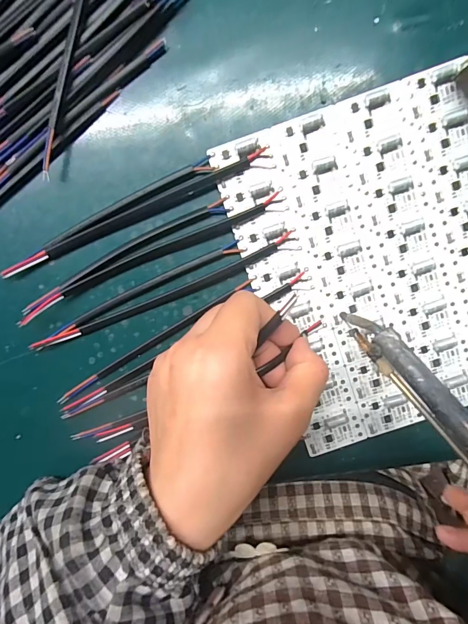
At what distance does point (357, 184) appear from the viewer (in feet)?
0.74

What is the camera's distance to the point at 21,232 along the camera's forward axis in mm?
230

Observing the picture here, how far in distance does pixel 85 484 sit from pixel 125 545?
0.144 ft

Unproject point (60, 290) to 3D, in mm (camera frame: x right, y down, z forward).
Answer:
(-107, -13, 229)

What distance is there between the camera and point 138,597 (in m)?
0.18

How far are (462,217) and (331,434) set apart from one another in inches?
6.25

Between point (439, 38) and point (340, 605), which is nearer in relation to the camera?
point (340, 605)

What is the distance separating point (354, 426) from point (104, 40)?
27.8 centimetres

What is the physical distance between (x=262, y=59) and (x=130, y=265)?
0.474 feet

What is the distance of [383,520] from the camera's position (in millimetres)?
274

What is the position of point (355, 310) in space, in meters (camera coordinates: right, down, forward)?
(0.077, -0.001, 0.235)

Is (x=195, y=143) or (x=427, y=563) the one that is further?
(x=427, y=563)

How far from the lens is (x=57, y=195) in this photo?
22.4 cm

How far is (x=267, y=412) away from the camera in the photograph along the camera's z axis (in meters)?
0.18

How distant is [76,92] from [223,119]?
3.40 inches

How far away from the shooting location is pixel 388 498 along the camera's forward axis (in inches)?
11.31

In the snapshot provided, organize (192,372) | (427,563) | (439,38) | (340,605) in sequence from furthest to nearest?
(427,563)
(439,38)
(340,605)
(192,372)

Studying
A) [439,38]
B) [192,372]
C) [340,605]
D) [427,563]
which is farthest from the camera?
[427,563]

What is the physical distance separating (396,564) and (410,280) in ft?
0.64

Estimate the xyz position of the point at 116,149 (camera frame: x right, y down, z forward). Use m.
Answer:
(-0.070, -0.097, 0.222)

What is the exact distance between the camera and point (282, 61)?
0.710 ft

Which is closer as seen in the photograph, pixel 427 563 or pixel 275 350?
pixel 275 350

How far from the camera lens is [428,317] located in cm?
23.6
